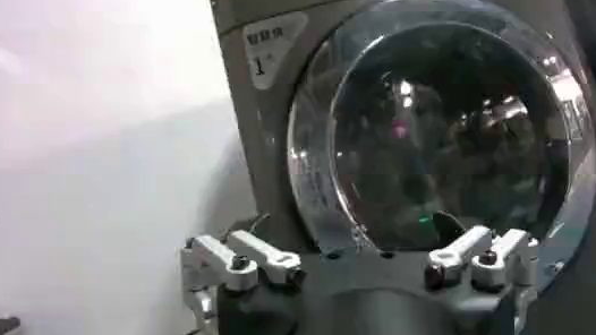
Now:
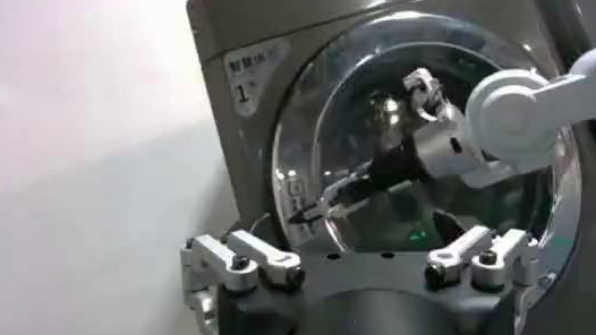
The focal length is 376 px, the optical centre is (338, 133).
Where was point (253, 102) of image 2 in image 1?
[269, 76]
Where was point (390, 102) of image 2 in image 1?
[404, 83]
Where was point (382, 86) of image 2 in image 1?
[398, 66]
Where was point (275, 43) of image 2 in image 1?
[293, 17]
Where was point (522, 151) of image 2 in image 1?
moved
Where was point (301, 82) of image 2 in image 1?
[318, 57]
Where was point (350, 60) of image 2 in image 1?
[368, 37]
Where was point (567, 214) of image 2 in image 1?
[579, 205]
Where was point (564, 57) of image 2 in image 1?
[585, 44]
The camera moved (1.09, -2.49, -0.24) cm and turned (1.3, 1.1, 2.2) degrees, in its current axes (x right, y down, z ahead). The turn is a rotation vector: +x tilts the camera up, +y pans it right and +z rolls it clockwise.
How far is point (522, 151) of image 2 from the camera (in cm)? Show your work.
Same point in image 1: it moved, so can't triangulate
Estimated depth ≈ 36.9 cm
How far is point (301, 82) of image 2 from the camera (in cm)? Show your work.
Same point in image 1: (318, 57)
Lens distortion: small
Corrected for the turn = (318, 57) rotated by (-1.3, -1.1, -2.2) degrees = (308, 67)
Parallax in y = 67 − 82 = -15 px
Pixels from centre = 67 − 133 = -66 px
Depth = (focal length × move down − pixels from centre × move ahead) / parallax = (376 × (-2.49) − (-66) × (-0.24)) / (-15) = (-936.24 − 15.84) / (-15) = -952.08 / (-15) = 63.5 cm
